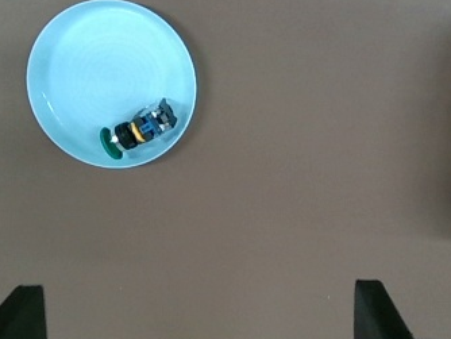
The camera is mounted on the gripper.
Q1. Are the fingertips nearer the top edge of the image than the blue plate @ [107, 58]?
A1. no

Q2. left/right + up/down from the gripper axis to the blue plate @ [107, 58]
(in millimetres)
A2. left by 131; up by 66

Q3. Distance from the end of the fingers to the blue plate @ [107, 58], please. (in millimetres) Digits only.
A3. 437

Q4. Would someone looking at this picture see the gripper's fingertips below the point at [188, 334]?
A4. no

